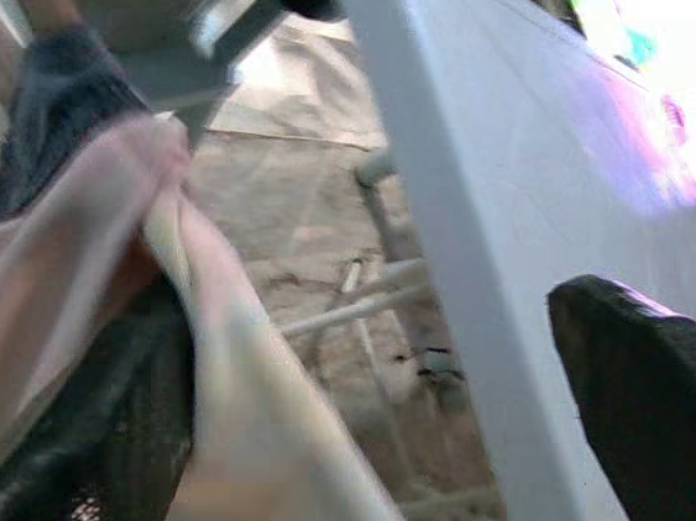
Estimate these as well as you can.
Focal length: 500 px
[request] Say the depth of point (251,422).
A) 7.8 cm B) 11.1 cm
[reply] A
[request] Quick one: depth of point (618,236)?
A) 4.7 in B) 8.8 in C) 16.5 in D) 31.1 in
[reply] C
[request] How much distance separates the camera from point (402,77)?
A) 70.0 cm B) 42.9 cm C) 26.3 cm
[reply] C
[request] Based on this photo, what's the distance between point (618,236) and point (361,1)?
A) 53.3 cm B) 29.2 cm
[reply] B
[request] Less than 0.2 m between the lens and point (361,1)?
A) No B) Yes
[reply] A
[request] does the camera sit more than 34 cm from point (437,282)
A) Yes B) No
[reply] B
